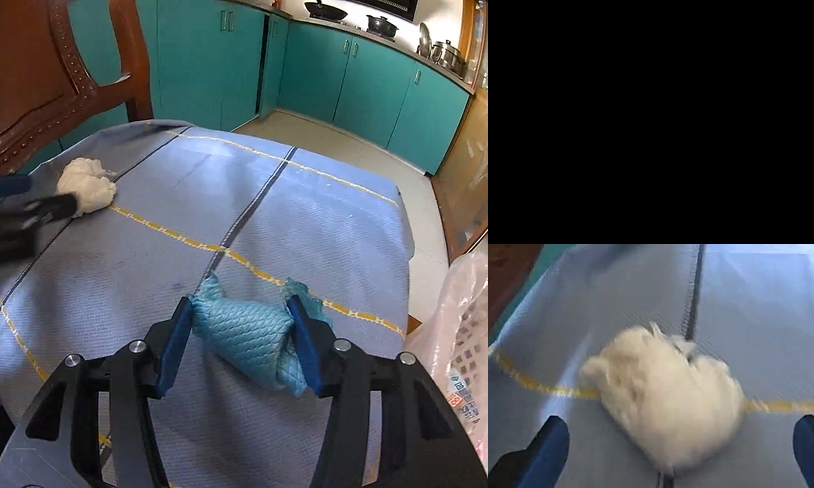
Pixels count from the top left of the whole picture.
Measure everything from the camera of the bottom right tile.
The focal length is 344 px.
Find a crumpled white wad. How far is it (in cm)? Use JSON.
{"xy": [670, 398], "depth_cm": 12.4}
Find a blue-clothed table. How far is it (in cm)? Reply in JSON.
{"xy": [805, 284], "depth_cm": 21.2}
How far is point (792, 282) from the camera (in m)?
0.215
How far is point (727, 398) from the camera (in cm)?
13.6
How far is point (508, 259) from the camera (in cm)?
14.2
